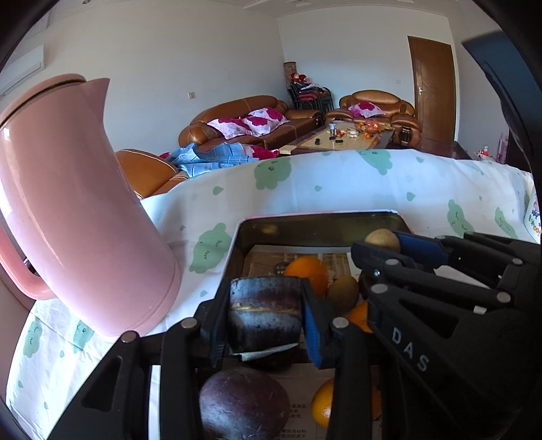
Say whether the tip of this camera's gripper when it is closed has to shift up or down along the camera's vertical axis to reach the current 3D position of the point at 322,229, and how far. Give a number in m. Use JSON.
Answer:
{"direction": "up", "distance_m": 0.037}

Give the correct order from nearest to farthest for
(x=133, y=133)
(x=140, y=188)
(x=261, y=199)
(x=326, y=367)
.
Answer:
(x=326, y=367) < (x=261, y=199) < (x=140, y=188) < (x=133, y=133)

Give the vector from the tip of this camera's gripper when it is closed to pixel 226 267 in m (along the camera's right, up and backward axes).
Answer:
(-0.027, 0.009, -0.014)

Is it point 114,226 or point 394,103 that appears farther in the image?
point 394,103

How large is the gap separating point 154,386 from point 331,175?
0.28 metres

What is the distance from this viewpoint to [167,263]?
0.19 metres

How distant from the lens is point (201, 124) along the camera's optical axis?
2.14m

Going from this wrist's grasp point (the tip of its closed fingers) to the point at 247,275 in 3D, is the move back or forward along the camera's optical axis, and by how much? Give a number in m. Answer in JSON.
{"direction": "forward", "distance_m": 0.061}

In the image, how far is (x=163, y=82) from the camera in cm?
177.7

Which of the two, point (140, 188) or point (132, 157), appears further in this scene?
point (132, 157)

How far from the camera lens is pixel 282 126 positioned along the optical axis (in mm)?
2516

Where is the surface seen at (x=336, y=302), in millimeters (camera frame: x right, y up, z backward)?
(52, -52, -138)

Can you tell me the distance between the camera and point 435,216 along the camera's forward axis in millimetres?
198

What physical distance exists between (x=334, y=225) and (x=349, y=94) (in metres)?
4.26

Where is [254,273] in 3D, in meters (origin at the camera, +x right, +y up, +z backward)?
(-0.010, -0.039, -0.192)

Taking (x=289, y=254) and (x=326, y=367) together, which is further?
(x=289, y=254)

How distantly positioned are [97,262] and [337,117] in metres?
3.50

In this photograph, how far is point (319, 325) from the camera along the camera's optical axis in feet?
0.25

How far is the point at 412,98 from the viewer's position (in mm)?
2478

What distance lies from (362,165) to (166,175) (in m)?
0.99

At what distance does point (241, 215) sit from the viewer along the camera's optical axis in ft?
0.76

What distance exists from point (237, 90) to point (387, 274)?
344.5 cm

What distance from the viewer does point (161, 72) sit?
1.70m

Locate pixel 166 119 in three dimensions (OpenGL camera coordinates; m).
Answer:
(-1.173, 1.337, -2.015)

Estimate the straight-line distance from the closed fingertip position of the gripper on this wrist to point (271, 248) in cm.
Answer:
7.9

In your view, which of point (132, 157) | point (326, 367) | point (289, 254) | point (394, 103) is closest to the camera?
point (326, 367)

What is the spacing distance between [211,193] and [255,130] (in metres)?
2.28
